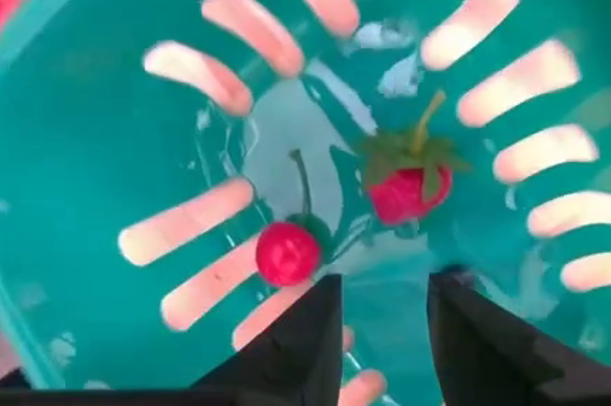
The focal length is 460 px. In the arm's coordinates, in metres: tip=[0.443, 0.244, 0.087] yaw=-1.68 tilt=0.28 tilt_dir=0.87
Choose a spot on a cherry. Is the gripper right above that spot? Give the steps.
Cherry: pixel (289, 250)
Going straight down, the gripper lands at: (420, 217)
Gap right in the picture ≈ -0.049 m
Gap up in the picture ≈ -0.011 m
Picture right, in the arm's axes = (cos(yaw), sin(yaw)) = (cos(-1.68), sin(-1.68)) = (-0.109, -0.994)
Picture up, in the arm's axes = (-sin(yaw), cos(yaw)) = (0.994, -0.109)
Move = gap right · picture right + gap up · picture up = -0.049 · (-0.109, -0.994) + (-0.011) · (0.994, -0.109) = (-0.006, 0.050) m
New position = tip + move = (0.443, 0.244) + (-0.006, 0.050) = (0.437, 0.294) m
Length of the move = √((-0.006)² + 0.050²) = 0.050 m
Lined up (within 0.02 m)? 0.050 ≥ 0.02, so no
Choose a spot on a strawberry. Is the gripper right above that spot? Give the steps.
Strawberry: pixel (408, 183)
Going straight down, the gripper lands at: (420, 217)
Gap right in the picture ≈ -0.002 m
Gap up in the picture ≈ 0.018 m
Picture right, in the arm's axes = (cos(yaw), sin(yaw)) = (cos(-1.68), sin(-1.68)) = (-0.109, -0.994)
Picture up, in the arm's axes = (-sin(yaw), cos(yaw)) = (0.994, -0.109)
Move = gap right · picture right + gap up · picture up = -0.002 · (-0.109, -0.994) + 0.018 · (0.994, -0.109) = (0.018, 0.000) m
New position = tip + move = (0.443, 0.244) + (0.018, 0.000) = (0.461, 0.244) m
Length of the move = √(0.018² + 0.000²) = 0.018 m
Lined up (within 0.02 m)? 0.018 < 0.02, so yes
